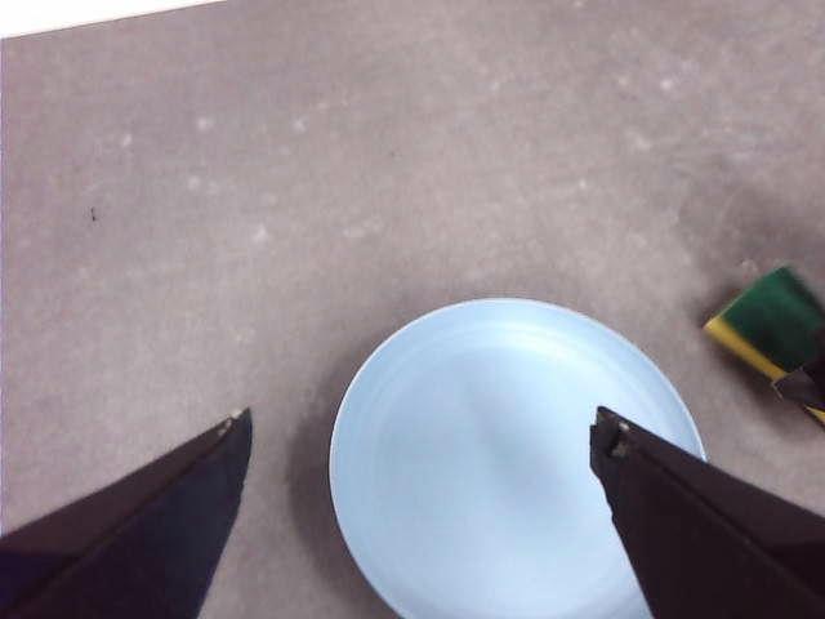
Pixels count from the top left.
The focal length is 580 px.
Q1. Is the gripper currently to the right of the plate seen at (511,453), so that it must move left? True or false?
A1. false

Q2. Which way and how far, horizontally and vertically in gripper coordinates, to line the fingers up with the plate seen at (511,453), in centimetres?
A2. 5.1 cm right, 12.3 cm down

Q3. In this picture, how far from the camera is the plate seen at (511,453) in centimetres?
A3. 33.7 cm

